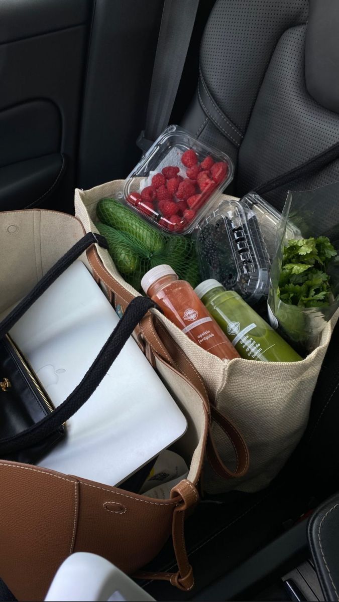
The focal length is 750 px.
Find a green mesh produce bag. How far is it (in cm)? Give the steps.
Position in the image: (143, 246)
Edges: (96, 214), (199, 278)
Size in pixels = sqrt((199 - 96)^2 + (278 - 214)^2) = 121 px
True size ≈ 17.1 cm
Depth = focal length * true size / size in pixels = 750 * 17.1 / 121 = 106.0 cm
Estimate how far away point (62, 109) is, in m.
1.227
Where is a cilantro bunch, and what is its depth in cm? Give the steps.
Position in the image: (306, 273)
Edges: (300, 306), (312, 238)
Size in pixels = sqrt((312 - 300)^2 + (306 - 238)^2) = 69 px
True size ≈ 8.7 cm
Depth = focal length * true size / size in pixels = 750 * 8.7 / 69 = 94.6 cm
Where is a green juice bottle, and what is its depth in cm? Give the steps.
Position in the image: (244, 324)
Edges: (198, 285), (299, 360)
Size in pixels = sqrt((299 - 198)^2 + (360 - 285)^2) = 126 px
True size ≈ 15.6 cm
Depth = focal length * true size / size in pixels = 750 * 15.6 / 126 = 92.9 cm
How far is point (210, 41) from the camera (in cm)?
111.4
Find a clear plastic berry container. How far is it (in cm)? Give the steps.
Position in the image: (177, 180)
Edges: (140, 214), (212, 148)
Size in pixels = sqrt((212 - 140)^2 + (214 - 148)^2) = 98 px
True size ≈ 14.5 cm
Depth = focal length * true size / size in pixels = 750 * 14.5 / 98 = 111.0 cm
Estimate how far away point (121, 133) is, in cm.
128.2
